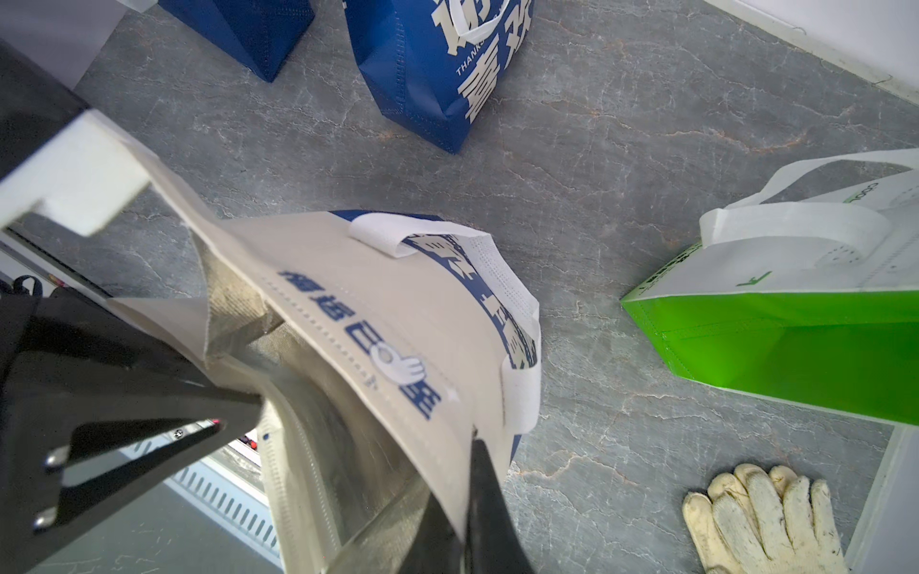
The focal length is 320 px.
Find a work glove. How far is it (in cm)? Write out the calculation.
Pixel: (761, 524)
Endpoints: (684, 518), (833, 518)
Size in pixels = 833 − 684 = 149 px
Real size ≈ 15.6 cm
Distance from the camera = focal length × real size ÷ size in pixels = 320 × 15.6 ÷ 149 = 33.5 cm
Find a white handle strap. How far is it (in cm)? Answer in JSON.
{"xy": [474, 34], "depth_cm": 28.6}
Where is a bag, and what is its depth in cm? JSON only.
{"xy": [780, 312], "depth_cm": 20.8}
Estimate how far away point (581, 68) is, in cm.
42.7
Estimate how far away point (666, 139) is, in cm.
41.4
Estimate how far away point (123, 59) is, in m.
0.446
